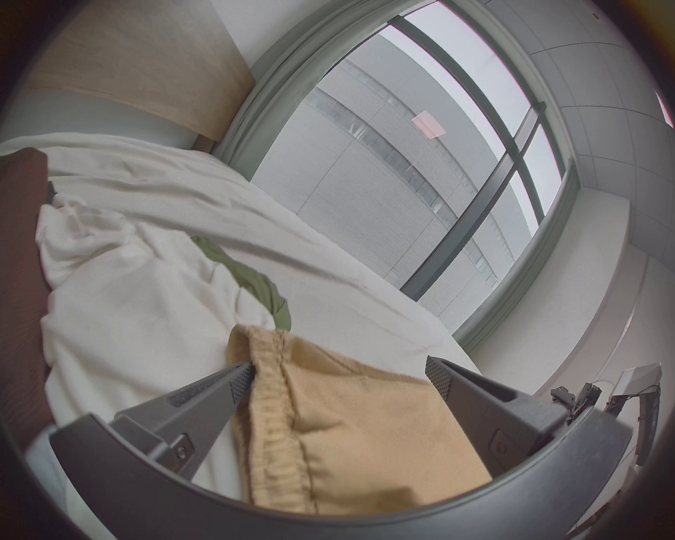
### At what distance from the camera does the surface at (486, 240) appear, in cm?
121.2

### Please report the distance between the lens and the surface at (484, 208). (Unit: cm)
108.1

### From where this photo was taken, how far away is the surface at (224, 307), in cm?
13.2

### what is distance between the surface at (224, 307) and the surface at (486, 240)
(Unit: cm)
170.9

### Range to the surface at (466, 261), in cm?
124.9

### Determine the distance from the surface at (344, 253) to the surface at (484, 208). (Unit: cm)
113.2

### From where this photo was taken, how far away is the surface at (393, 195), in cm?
110.1

